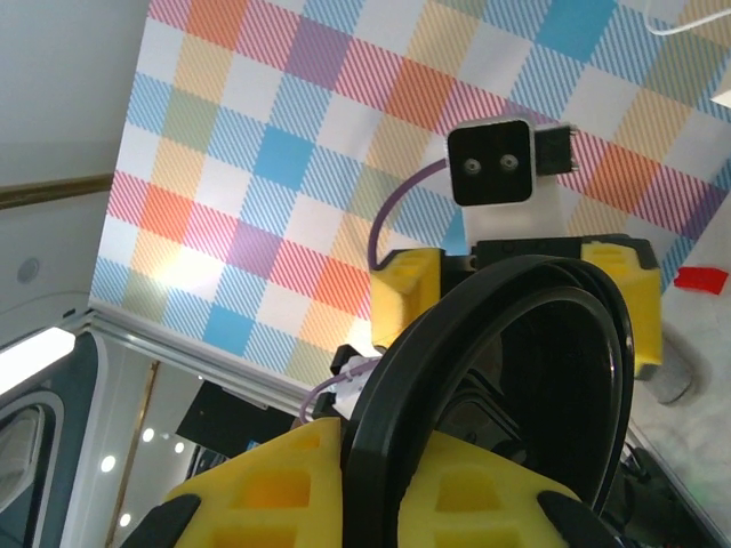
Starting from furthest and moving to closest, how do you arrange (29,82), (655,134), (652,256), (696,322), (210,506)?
1. (29,82)
2. (655,134)
3. (696,322)
4. (652,256)
5. (210,506)

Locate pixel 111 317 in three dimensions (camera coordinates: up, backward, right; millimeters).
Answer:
(-86, -900, -502)

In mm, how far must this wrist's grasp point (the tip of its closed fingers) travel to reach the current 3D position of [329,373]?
805

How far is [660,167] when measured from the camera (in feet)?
2.31

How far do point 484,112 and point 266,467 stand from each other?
733 mm

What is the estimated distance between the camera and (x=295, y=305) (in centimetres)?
84.5

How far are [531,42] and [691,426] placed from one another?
57.2 centimetres

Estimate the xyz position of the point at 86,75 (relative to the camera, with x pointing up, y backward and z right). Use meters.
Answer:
(0.920, -2.047, -1.262)

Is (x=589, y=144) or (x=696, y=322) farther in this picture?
(x=589, y=144)

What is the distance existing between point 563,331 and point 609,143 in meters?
0.72

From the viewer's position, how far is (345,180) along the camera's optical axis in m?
0.77

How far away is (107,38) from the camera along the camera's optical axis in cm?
206.9

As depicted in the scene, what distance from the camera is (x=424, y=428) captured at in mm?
69

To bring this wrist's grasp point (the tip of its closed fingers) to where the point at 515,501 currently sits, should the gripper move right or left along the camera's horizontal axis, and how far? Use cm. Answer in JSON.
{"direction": "right", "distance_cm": 2.0}

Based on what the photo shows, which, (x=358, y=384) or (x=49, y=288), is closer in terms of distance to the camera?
(x=358, y=384)

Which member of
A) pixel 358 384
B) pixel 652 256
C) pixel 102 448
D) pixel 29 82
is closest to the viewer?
pixel 652 256

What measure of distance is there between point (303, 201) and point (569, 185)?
0.44 meters

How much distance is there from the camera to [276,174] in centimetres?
77.8

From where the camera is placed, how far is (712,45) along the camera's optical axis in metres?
0.65

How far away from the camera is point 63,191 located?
2254 mm

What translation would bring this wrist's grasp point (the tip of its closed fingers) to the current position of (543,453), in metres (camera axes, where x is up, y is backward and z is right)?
(-0.013, -0.028, 0.048)

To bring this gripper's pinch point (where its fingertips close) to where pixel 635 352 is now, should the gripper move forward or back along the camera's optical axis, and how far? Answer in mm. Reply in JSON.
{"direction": "forward", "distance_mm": 60}

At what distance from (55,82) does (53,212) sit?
65.9 centimetres

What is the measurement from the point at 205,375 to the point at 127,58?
2076 mm

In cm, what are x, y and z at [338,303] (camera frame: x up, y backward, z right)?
(-5.1, -83.3, -4.0)

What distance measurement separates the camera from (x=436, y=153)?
735 millimetres
